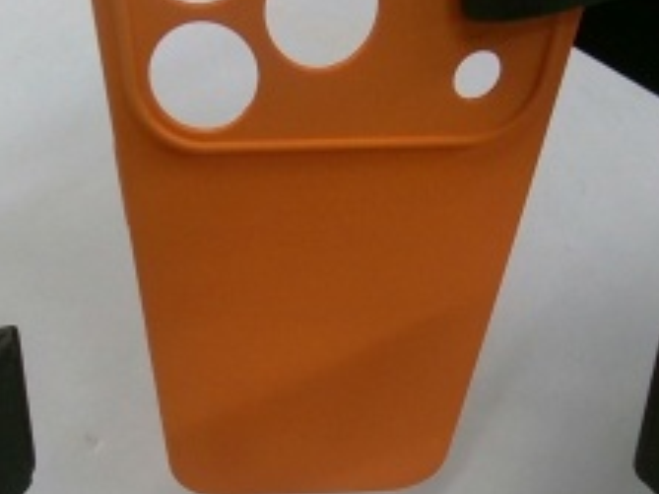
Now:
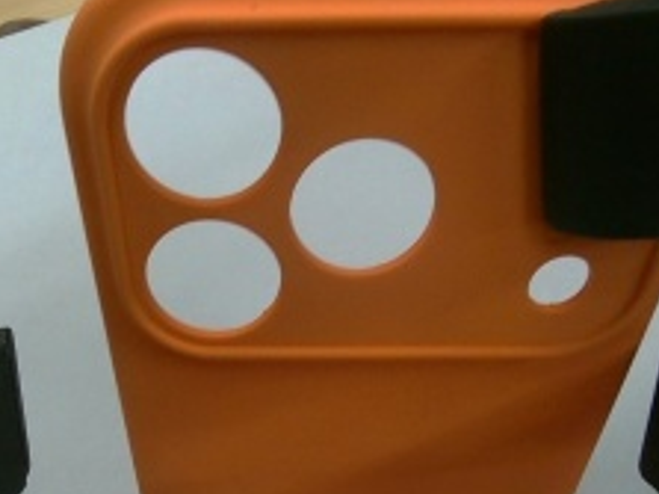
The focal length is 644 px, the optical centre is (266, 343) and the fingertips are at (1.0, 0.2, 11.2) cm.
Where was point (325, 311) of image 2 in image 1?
[294, 107]
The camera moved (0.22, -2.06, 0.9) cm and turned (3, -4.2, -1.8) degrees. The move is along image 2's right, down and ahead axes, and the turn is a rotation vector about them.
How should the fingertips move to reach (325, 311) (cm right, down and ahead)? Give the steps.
In image 1: (294, 107)
Lens distortion: small
Corrected for the turn = (294, 107) rotated by (-3, 4.2, 1.8) degrees = (347, 145)
Shift in y = 145 − 311 = -166 px
Pixels from centre = 145 − 343 = -198 px
Depth = (focal length × move down − pixels from centre × move ahead) / shift = (644 × (-2.06) − (-198) × 0.9) / (-166) = (-1326.64 − (-178.2)) / (-166) = -1148.44 / (-166) = 6.9 cm
Right of the camera = (x − centre x) × depth / focal length = (325 − 266) × 6.9 / 644 = 0.6 cm
Down from the camera = (y − centre y) × depth / focal length = (311 − 343) × 6.9 / 644 = -0.3 cm
From the fingertips = (right, down, depth) − fingertips = (0.6, -0.3, 6.9) − (1.0, 0.2, 11.2) = (-0.4, -0.5, -4.3) cm
If I closed now, would that point be between the fingertips? maybe
